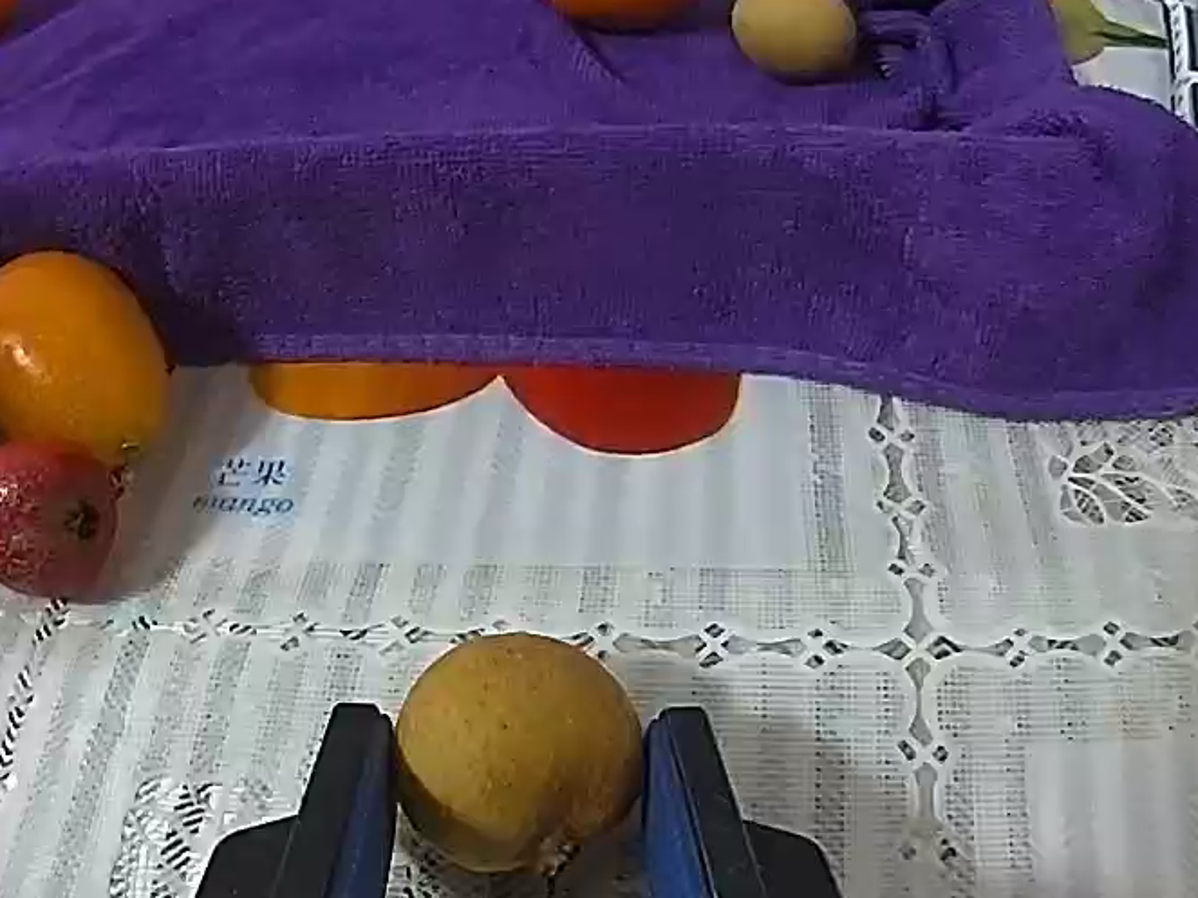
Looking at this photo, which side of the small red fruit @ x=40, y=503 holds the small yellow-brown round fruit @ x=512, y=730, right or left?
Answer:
right
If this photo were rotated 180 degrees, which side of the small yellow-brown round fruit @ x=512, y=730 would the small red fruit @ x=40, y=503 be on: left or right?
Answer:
right
